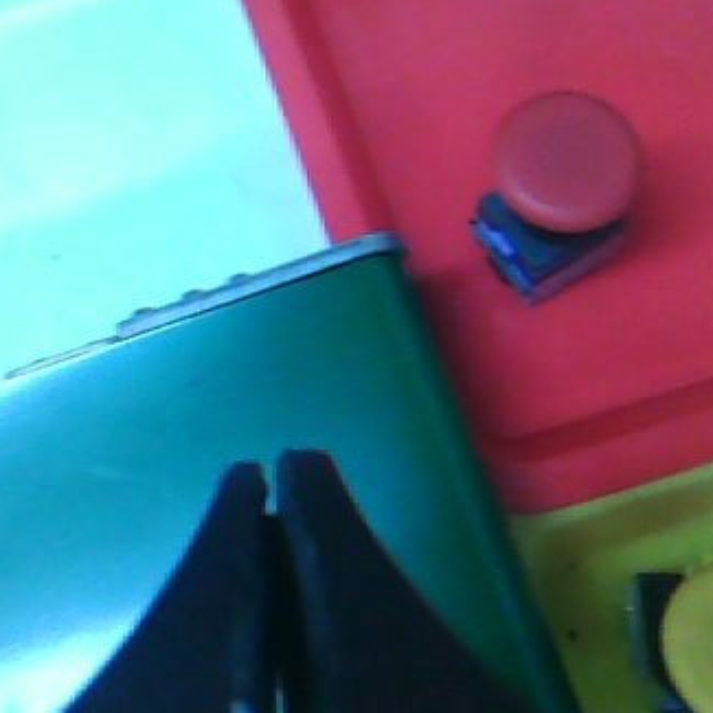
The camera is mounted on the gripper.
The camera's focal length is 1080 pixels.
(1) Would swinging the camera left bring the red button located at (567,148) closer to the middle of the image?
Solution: No.
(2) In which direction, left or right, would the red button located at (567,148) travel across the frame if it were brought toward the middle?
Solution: Left.
